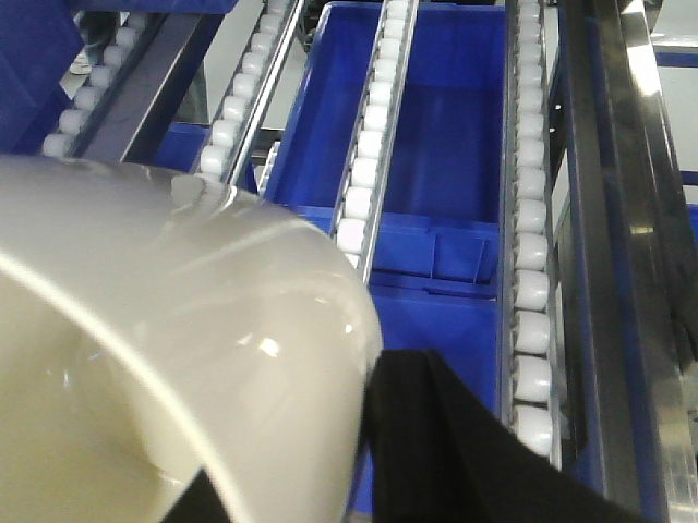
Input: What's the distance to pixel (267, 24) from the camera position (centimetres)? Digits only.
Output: 64.9
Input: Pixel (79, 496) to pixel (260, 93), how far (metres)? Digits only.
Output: 0.506
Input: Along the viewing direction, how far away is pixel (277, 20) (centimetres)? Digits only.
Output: 65.5
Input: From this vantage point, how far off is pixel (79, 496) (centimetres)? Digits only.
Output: 14.3
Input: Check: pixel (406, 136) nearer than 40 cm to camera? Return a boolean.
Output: False
